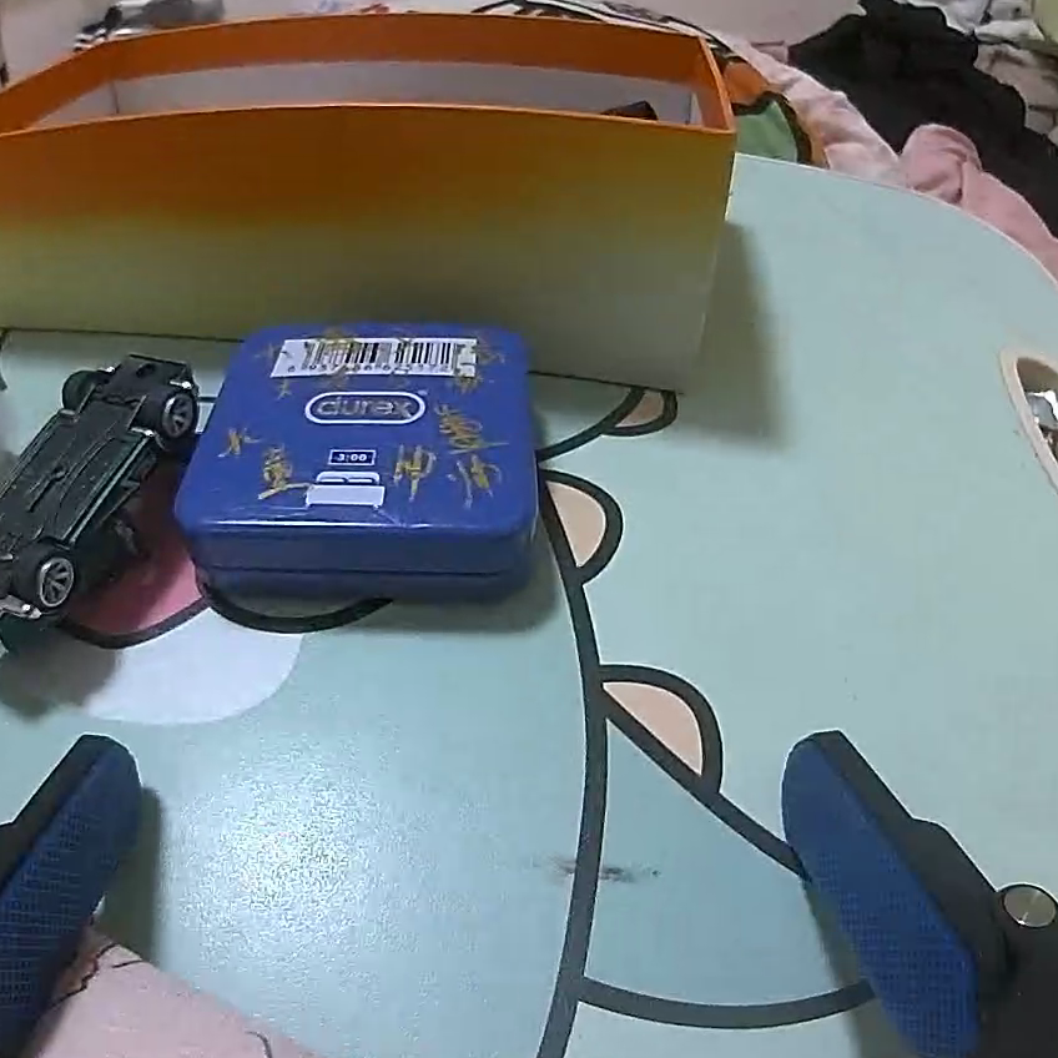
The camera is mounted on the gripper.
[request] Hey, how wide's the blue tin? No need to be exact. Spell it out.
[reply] six centimetres
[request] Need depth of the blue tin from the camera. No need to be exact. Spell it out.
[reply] thirteen centimetres
